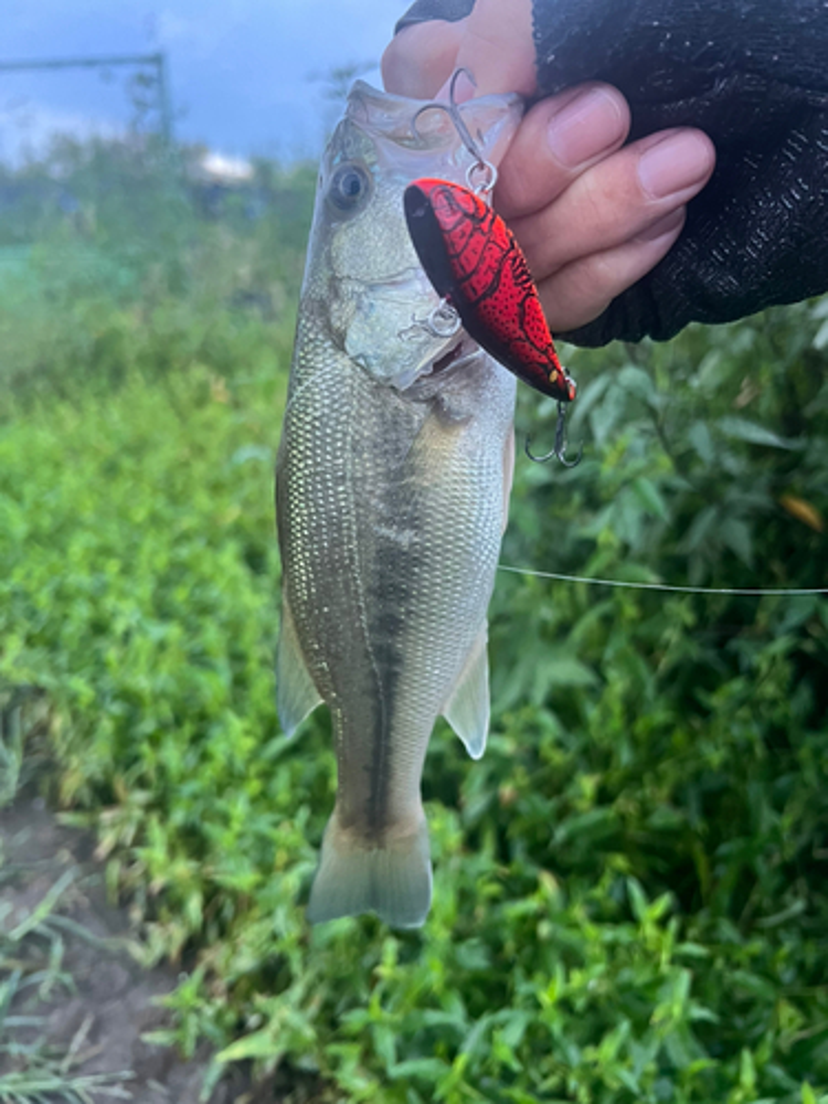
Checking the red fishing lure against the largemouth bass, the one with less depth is the red fishing lure.
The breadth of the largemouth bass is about 2.2 inches.
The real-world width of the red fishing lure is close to 0.7 inches.
